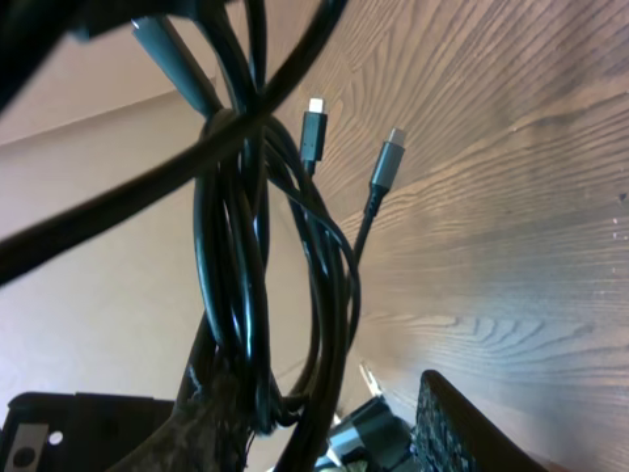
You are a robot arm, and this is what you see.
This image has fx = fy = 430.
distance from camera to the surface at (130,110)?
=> 89.4 centimeters.
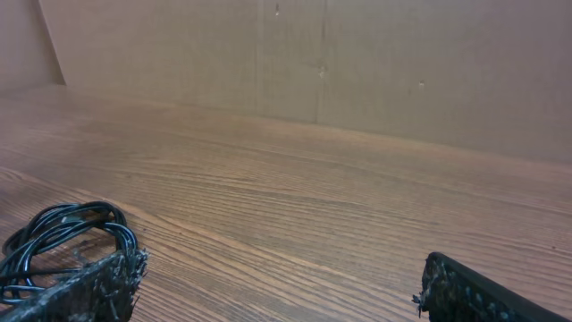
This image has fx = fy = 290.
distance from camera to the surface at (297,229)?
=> 35.5 centimeters.
